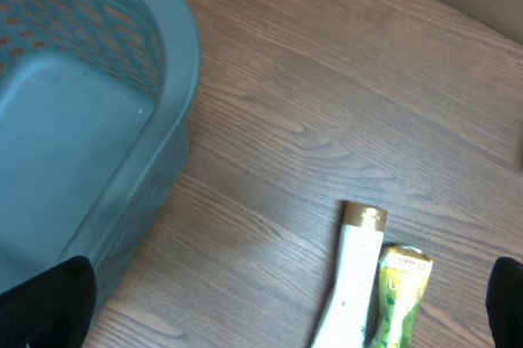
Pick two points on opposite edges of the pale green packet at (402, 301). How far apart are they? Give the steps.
Actual size ≈ 4.5 cm
Opposite edges: (378, 298), (419, 304)
Size in pixels = √((419 - 378)² + (304 - 298)²) = 41 px
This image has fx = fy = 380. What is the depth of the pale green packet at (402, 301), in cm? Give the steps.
Depth = focal length · actual size / size in pixels = 380 · 4.5 / 41 = 41.7 cm
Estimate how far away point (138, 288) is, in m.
0.43
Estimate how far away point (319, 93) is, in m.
0.48
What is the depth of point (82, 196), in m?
0.43
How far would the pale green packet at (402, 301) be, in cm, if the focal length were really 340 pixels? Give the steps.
Depth = focal length · actual size / size in pixels = 340 · 4.5 / 41 = 37.3 cm
